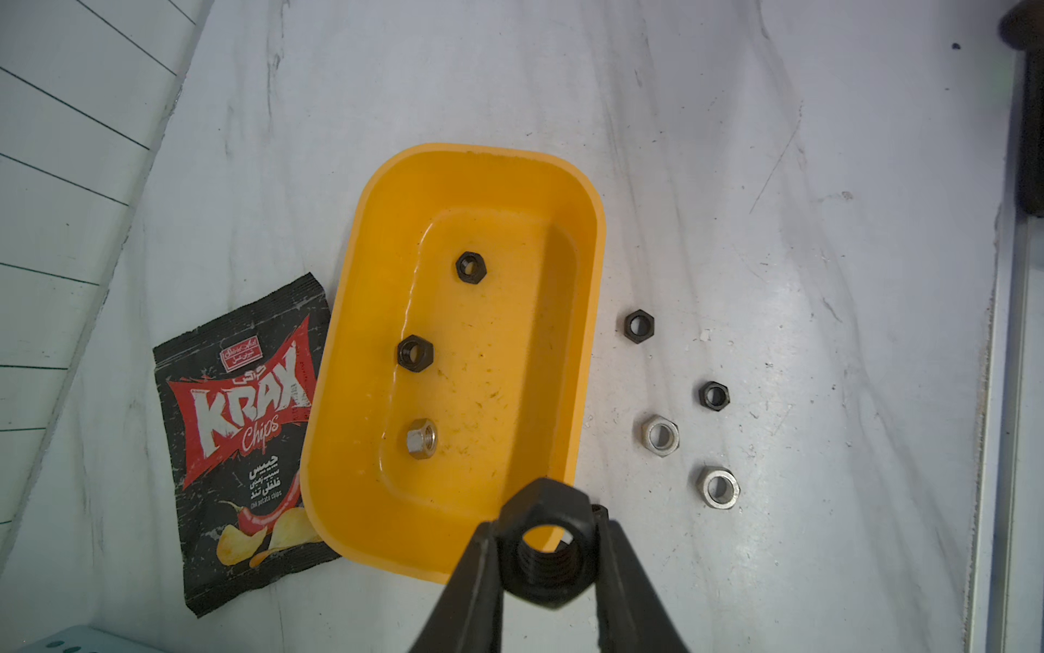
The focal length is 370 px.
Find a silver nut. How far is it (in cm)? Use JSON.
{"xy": [658, 429], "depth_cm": 26.0}
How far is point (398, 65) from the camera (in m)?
0.315
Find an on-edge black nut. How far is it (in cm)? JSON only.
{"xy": [639, 325], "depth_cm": 26.9}
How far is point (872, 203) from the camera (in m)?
0.270
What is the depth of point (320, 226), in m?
0.301
